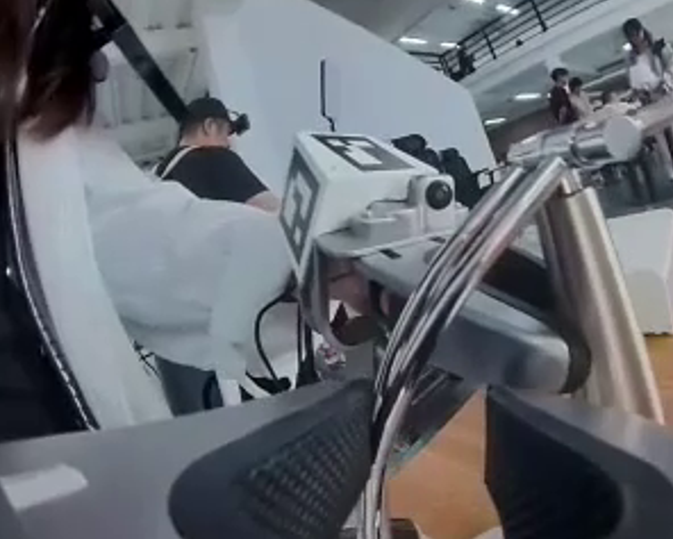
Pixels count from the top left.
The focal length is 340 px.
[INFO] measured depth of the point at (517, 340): 9.3 cm
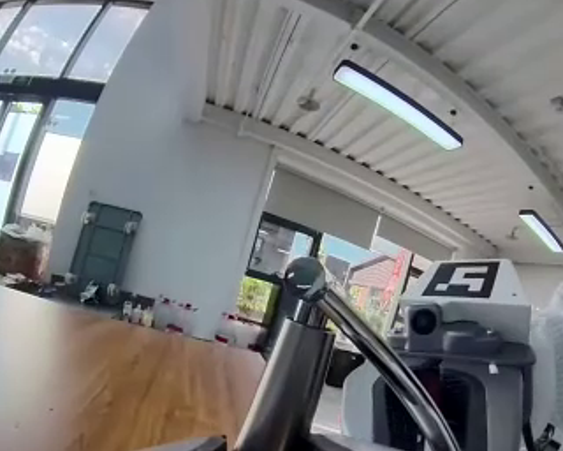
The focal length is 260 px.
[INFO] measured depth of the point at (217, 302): 303.0 cm
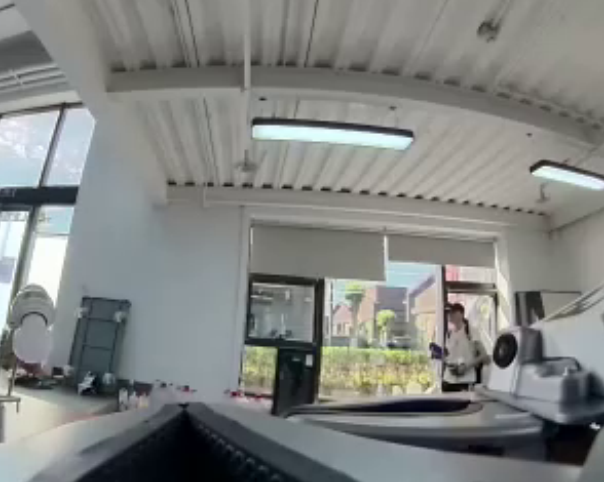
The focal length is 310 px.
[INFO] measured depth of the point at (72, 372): 263.0 cm
